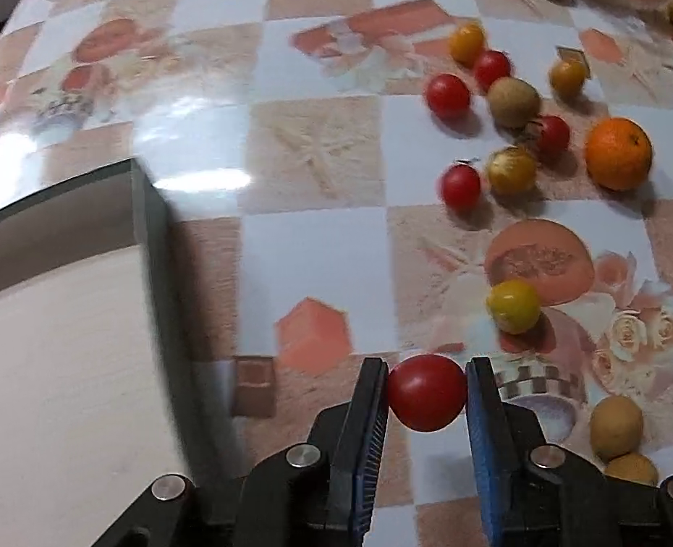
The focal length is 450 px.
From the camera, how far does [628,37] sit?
221mm

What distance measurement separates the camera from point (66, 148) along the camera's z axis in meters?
0.219

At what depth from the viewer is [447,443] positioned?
0.164 m

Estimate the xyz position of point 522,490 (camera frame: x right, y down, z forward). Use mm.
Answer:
(32, 41, 70)

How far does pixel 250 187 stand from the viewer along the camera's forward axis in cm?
20.2

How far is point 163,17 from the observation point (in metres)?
0.244

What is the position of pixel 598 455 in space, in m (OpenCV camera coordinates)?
(0.108, 0.080, 0.155)

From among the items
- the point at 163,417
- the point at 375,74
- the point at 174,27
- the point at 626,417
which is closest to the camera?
the point at 626,417

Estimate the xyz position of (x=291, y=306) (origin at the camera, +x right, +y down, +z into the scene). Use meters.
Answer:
(-0.019, 0.014, 0.185)

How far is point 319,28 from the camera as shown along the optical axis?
22.9 centimetres

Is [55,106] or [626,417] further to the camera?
[55,106]

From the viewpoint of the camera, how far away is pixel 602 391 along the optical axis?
0.163m

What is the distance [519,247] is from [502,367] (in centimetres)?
5.5

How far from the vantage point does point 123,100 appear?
22.5cm

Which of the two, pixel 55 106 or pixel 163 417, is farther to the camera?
pixel 55 106

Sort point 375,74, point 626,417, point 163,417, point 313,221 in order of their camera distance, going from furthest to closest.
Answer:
1. point 375,74
2. point 313,221
3. point 163,417
4. point 626,417

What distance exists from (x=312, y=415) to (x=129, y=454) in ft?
0.273

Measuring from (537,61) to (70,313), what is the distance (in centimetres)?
28.0

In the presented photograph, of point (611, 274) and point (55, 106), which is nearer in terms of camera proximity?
point (611, 274)

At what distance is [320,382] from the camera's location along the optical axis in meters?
0.175

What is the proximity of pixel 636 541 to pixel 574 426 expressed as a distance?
117 mm

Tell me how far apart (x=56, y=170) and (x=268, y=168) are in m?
0.132

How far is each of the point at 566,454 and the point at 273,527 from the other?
5.5cm
